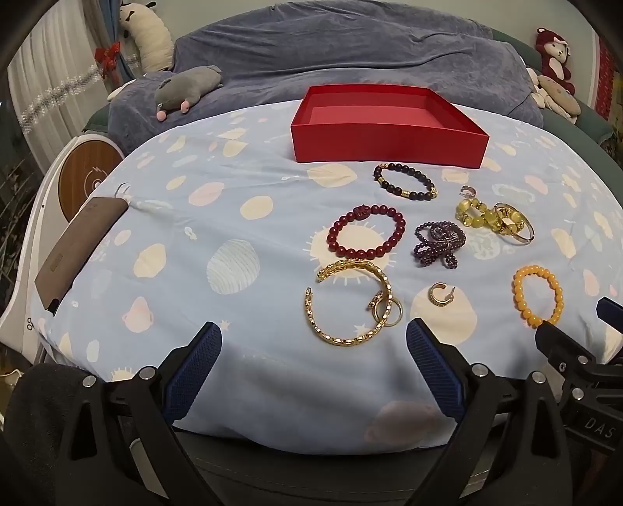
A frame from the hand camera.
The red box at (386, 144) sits 24.0 cm from the camera.
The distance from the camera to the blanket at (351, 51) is 90.1 cm.
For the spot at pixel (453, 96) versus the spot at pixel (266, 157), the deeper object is the spot at pixel (453, 96).
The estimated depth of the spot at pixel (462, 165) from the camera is 24.1 cm.
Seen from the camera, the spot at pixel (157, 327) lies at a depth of 15.4 cm.
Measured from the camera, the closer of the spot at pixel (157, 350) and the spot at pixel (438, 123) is the spot at pixel (157, 350).
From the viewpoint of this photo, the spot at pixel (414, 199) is 20.9 cm away.
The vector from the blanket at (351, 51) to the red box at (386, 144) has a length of 114.0 cm.
